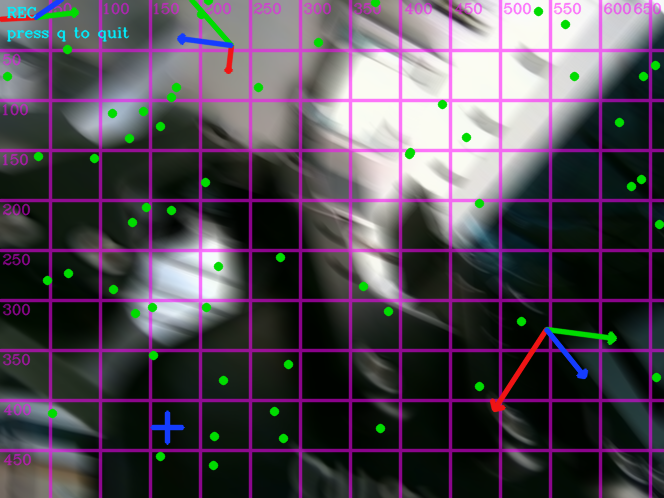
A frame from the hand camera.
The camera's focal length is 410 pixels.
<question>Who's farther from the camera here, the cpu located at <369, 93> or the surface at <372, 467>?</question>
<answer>The cpu located at <369, 93></answer>
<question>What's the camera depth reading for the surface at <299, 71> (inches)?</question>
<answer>~8.9 in</answer>
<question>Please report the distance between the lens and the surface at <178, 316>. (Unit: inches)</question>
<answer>~14.6 in</answer>
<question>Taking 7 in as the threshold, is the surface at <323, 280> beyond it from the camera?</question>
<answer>No</answer>
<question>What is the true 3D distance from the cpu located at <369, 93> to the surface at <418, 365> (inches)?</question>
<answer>~6.7 in</answer>
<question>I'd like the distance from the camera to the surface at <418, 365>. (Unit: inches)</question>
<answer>~3.3 in</answer>
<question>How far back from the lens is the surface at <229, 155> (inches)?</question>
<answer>~4.3 in</answer>
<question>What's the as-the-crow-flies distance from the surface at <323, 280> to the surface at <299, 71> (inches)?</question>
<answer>~7.1 in</answer>
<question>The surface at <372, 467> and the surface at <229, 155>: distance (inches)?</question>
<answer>~3.2 in</answer>
